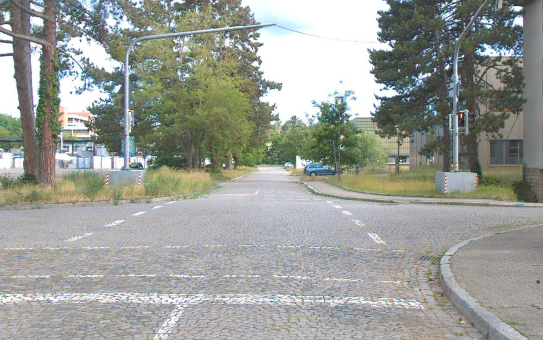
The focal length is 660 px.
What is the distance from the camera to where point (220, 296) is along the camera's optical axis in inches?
304

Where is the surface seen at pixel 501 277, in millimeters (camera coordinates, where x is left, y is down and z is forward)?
(-3012, 1340, 8560)

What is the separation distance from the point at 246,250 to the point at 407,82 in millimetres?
31693

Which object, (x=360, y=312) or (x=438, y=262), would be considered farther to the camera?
(x=438, y=262)

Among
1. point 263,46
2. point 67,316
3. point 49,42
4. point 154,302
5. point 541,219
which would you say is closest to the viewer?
point 67,316

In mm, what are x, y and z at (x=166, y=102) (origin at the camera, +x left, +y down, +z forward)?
(8957, -5517, 56733)

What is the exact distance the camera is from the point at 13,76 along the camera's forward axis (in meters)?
27.8

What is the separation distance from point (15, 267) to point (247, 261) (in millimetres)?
3439

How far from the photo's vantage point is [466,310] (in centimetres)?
725

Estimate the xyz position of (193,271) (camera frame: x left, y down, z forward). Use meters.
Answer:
(1.11, 1.36, 9.40)

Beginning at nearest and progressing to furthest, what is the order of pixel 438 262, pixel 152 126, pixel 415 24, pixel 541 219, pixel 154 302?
pixel 154 302 < pixel 438 262 < pixel 541 219 < pixel 415 24 < pixel 152 126

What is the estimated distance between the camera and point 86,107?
2482 inches

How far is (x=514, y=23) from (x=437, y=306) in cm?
4421

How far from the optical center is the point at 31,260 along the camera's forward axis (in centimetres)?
1082

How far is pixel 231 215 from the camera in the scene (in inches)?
739

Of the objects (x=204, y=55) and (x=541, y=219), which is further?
(x=204, y=55)

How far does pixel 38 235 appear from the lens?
1434 centimetres

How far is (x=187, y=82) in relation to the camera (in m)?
58.7

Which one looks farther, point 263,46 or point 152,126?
point 263,46

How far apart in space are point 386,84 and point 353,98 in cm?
946

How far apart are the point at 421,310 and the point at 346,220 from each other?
31.8ft

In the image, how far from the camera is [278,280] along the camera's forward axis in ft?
28.4

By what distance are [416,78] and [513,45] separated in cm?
785
